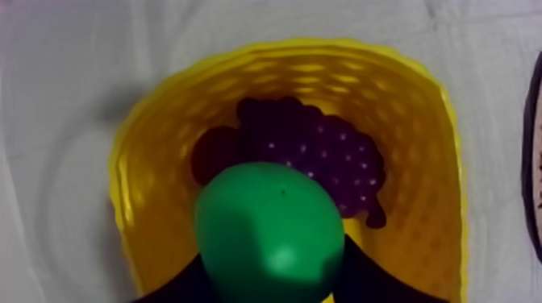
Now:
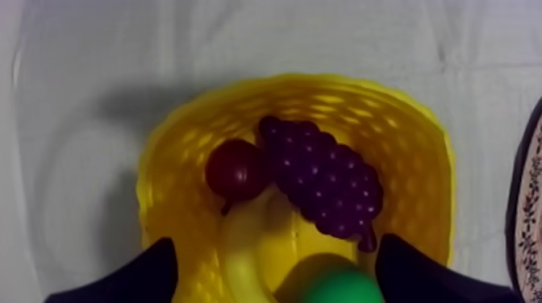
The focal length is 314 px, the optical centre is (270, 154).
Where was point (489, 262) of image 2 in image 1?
[508, 229]
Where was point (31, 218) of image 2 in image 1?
[33, 235]
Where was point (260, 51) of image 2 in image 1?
[234, 31]
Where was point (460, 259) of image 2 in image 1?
[478, 229]
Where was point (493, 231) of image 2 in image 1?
[509, 195]
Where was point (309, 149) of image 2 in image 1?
[295, 126]
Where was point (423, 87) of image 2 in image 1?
[413, 47]
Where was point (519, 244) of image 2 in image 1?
[538, 206]
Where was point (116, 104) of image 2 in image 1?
[98, 108]
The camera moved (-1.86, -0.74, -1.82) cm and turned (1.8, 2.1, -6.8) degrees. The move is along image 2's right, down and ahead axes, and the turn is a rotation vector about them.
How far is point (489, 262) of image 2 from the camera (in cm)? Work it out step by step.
Match in image 1: (508, 229)
Lens distortion: too large to triangulate
Depth ≈ 26.9 cm
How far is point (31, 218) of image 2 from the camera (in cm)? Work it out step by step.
Match in image 1: (33, 235)
Lens distortion: too large to triangulate
Depth ≈ 32.5 cm
